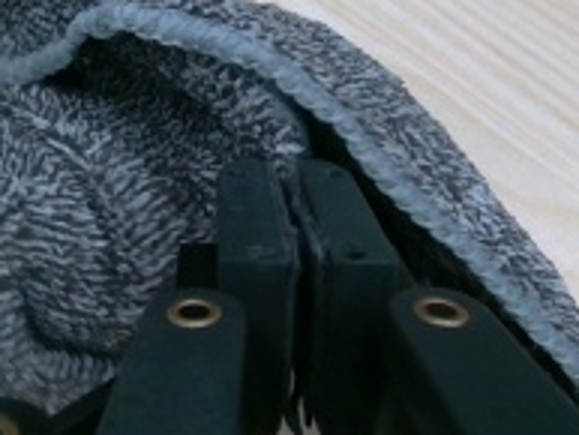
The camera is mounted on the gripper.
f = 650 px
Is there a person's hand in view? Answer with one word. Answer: No
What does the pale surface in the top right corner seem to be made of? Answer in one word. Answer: Wood
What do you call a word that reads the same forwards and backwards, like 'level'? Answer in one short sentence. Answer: It is called a palindrome.
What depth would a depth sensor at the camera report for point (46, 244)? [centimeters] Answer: 9.0 centimeters
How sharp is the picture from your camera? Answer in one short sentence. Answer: The picture is rather soft and lacks fine detail.
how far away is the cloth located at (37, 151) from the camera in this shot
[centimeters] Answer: 9.2 centimeters
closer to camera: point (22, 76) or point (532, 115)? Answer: Point (22, 76)
